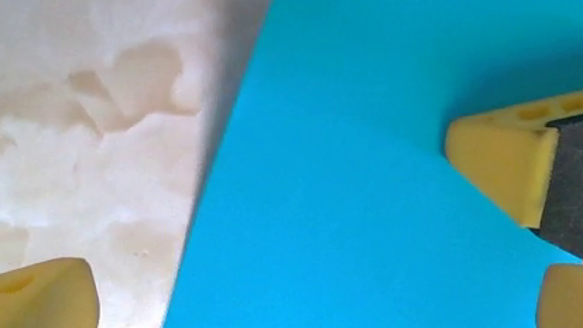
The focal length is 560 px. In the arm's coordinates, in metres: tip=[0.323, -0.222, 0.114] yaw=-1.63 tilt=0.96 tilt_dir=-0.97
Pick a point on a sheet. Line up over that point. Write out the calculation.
Sheet: pixel (407, 98)
Going straight down, the gripper lands at: (59, 218)
Gap right in the picture ≈ 0.085 m
Gap up in the picture ≈ 0.037 m
Picture right, in the arm's axes = (cos(yaw), sin(yaw)) = (cos(-1.63), sin(-1.63)) = (-0.059, -0.998)
Picture up, in the arm's axes = (-sin(yaw), cos(yaw)) = (0.998, -0.059)
Move = gap right · picture right + gap up · picture up = 0.085 · (-0.059, -0.998) + 0.037 · (0.998, -0.059) = (0.032, -0.087) m
Target = tip + move = (0.323, -0.222) + (0.032, -0.087) = (0.355, -0.309) m
Length of the move = √(0.032² + (-0.087)²) = 0.093 m
Already lined up (within 0.02 m)? 0.093 ≥ 0.02, so no
